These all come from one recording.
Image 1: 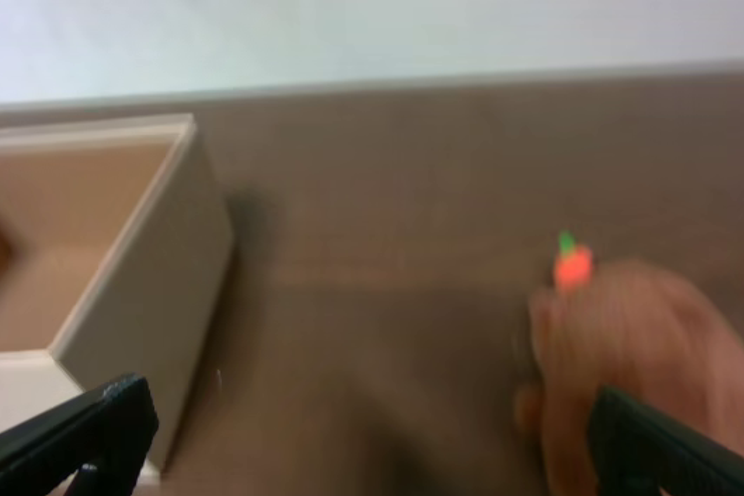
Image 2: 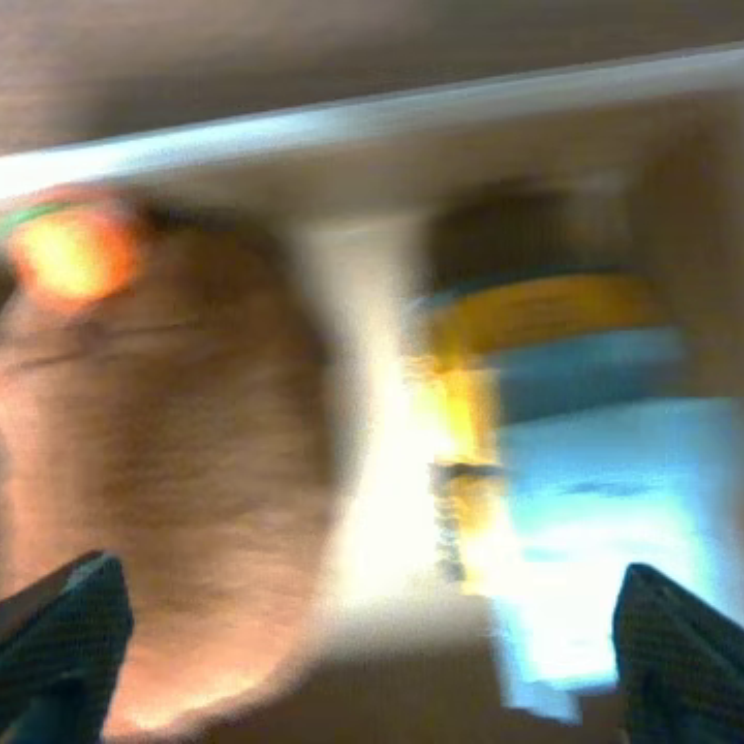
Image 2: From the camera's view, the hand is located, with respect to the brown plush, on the right.
